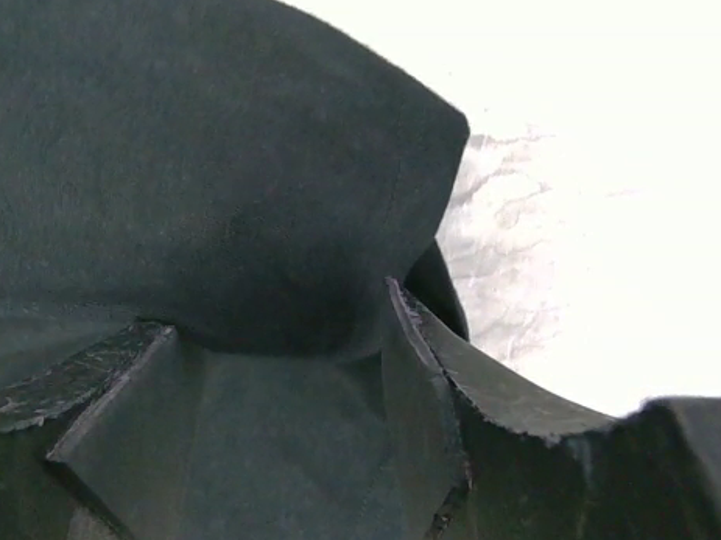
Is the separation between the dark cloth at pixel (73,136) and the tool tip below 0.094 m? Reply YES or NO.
YES
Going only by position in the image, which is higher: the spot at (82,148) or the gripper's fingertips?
the spot at (82,148)
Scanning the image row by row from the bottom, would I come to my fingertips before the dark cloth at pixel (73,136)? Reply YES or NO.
YES
